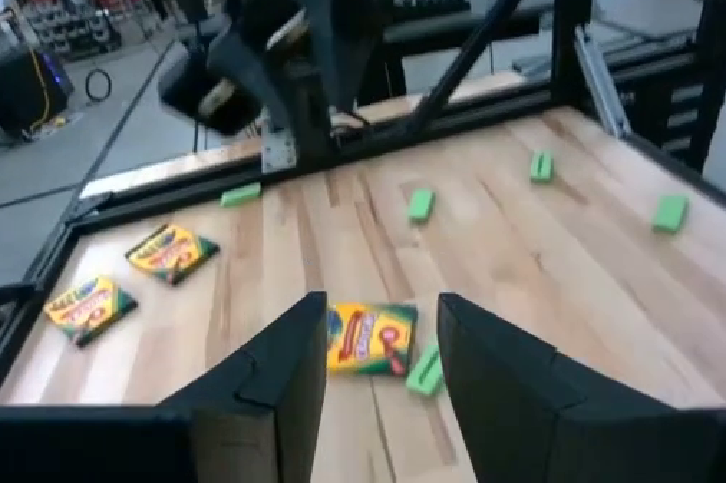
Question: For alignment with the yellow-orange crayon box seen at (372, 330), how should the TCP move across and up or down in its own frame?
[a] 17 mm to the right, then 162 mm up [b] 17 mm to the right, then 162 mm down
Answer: [b] 17 mm to the right, then 162 mm down

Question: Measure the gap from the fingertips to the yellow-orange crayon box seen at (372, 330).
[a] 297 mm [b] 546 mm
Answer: [a] 297 mm

